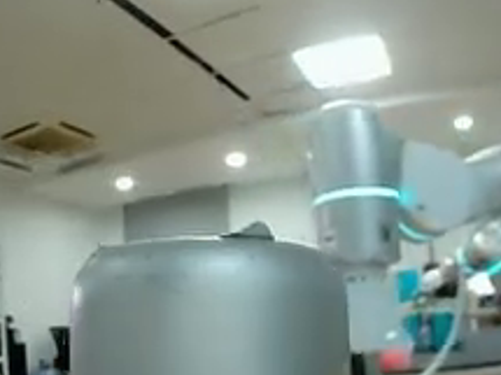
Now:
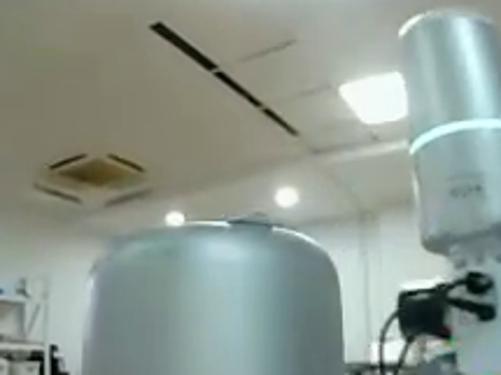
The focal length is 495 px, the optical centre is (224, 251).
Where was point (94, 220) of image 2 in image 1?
[44, 187]
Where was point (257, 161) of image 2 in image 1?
[207, 126]
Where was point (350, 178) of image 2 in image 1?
[299, 140]
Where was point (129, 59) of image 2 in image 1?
[82, 28]
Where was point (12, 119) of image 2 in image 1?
out of view
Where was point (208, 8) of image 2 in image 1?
out of view
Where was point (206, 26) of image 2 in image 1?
out of view
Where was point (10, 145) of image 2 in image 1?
out of view
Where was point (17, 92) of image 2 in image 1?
out of view
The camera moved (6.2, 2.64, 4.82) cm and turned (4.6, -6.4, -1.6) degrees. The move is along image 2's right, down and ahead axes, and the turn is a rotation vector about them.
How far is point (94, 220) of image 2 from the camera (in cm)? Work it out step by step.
Match in image 1: (44, 187)
Lens distortion: too large to triangulate
Depth ≈ 578.3 cm
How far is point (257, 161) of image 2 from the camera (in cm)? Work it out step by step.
Match in image 1: (207, 126)
Lens distortion: small
With the camera's turn undone = (207, 126) rotated by (-4.6, 6.4, 1.6) degrees = (265, 168)
Shift in x = 265 - 257 = 8 px, too small to triangulate
Depth ≈ 437.5 cm
